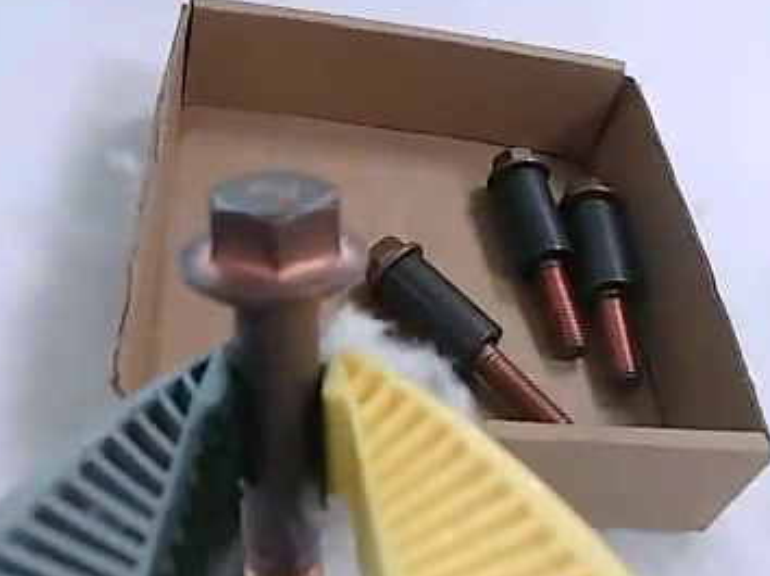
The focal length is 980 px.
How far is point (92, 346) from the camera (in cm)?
28.2
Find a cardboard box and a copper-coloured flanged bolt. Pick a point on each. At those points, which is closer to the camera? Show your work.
Cardboard box: at (396, 114), depth ≈ 35.6 cm
Copper-coloured flanged bolt: at (407, 288), depth ≈ 29.4 cm
Comparison: 29.4 < 35.6
Closer: copper-coloured flanged bolt
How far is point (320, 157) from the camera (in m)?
0.35
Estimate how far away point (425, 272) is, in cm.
29.6
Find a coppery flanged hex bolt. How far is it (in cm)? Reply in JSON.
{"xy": [277, 255], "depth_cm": 10.7}
